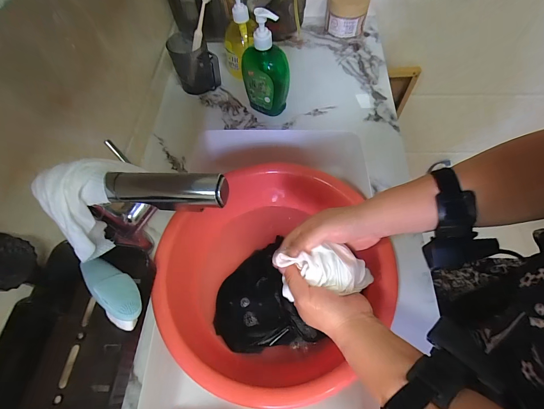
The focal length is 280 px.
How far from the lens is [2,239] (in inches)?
10.65

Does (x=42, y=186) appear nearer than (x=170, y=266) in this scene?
Yes

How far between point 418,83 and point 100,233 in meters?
0.934

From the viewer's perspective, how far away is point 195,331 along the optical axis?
452 mm

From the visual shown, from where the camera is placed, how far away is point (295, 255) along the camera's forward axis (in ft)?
1.149

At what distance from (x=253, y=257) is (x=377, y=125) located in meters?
0.356

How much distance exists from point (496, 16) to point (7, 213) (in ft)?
4.060

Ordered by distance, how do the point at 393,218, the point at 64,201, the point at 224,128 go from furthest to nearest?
the point at 224,128 → the point at 393,218 → the point at 64,201

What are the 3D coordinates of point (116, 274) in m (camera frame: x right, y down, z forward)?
(-0.182, 0.082, 0.332)

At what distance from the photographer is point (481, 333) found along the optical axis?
37.1 cm

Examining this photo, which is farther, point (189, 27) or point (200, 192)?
point (189, 27)

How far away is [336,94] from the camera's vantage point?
2.012 feet

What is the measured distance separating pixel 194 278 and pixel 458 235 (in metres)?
0.400

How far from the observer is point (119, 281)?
32.4cm

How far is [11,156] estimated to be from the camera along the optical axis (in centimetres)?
61.0

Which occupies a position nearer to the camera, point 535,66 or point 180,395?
point 180,395

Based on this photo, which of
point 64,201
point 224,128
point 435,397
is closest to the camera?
point 435,397

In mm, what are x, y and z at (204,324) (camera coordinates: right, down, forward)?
(-111, 196, 465)

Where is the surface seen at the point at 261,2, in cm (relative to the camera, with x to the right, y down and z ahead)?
(-2.4, -45.0, 63.3)

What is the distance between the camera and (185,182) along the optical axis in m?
0.270

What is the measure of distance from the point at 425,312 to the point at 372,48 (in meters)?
0.590

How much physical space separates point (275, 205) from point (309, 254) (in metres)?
0.234

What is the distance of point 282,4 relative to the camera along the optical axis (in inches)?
25.31
